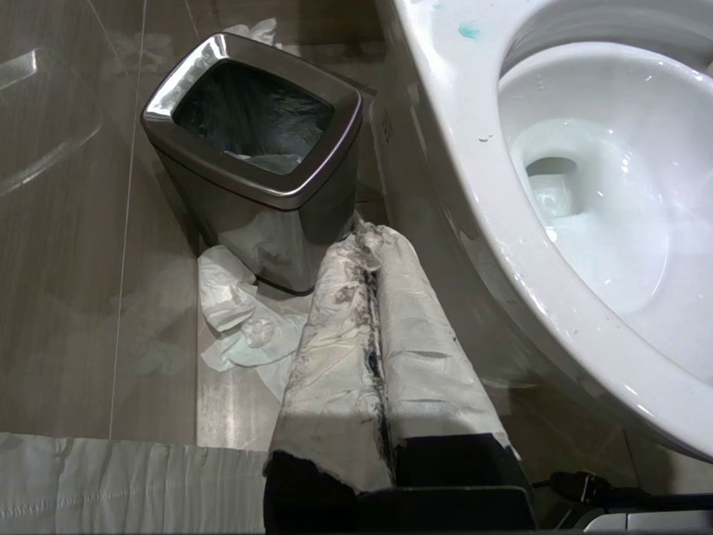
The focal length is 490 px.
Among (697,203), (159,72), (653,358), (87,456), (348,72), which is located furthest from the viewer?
(348,72)

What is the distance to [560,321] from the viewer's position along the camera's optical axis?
0.334 m

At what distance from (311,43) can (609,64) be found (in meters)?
0.613

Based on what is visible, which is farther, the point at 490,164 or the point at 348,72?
the point at 348,72

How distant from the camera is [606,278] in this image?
523 millimetres

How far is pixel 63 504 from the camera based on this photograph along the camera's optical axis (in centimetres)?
17.4

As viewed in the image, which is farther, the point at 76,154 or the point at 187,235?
the point at 187,235

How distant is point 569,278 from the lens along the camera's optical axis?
348 millimetres

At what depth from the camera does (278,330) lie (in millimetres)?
726

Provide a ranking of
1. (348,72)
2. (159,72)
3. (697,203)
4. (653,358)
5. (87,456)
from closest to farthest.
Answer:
(87,456)
(653,358)
(697,203)
(159,72)
(348,72)

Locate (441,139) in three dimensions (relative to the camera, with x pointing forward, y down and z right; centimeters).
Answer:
(39.5, -10.1, 6.6)

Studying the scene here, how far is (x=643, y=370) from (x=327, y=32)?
855mm

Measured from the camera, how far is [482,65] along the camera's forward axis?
42.2 centimetres

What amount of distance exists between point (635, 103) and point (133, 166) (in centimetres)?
55.1

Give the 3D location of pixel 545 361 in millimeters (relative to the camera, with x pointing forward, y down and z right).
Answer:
(364, 67, 135)

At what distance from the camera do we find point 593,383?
330mm

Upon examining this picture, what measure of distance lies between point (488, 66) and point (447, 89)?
44 mm

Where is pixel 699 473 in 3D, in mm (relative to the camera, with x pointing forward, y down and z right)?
(678, 272, 451)

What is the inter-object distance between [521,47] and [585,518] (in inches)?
16.73

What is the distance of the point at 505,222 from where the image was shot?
0.364 meters

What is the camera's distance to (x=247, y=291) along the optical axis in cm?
72.2

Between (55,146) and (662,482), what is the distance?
0.805 meters

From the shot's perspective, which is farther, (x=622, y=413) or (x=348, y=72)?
(x=348, y=72)
